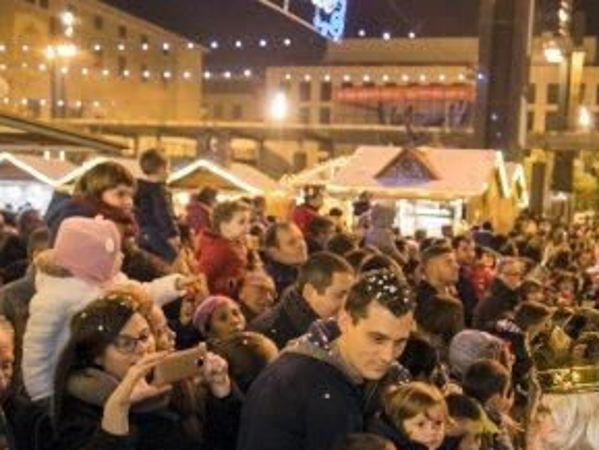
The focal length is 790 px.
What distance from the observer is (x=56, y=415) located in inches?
137

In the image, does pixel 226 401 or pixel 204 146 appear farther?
pixel 204 146

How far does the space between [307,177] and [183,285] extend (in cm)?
1984

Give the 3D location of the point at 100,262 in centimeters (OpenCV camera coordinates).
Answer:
(-95, 21, 417)

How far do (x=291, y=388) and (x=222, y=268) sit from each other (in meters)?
3.94

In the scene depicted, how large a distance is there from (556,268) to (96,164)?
9241 millimetres

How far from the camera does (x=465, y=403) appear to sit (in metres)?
4.49

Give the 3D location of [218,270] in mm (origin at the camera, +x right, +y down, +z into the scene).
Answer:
(-671, 437, 7247)

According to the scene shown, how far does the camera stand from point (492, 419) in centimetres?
514

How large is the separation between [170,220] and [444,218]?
563 inches

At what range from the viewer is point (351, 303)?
11.9ft

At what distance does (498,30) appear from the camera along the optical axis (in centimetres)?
2836

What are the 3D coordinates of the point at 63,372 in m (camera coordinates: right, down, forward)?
(-0.98, 0.65, 3.53)

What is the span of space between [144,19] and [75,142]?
254 ft

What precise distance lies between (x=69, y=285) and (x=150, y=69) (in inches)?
3211

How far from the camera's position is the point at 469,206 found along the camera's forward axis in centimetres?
1837

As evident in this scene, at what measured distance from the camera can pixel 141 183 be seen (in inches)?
287

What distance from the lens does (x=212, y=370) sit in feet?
12.9

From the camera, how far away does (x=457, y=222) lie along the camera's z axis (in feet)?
62.1
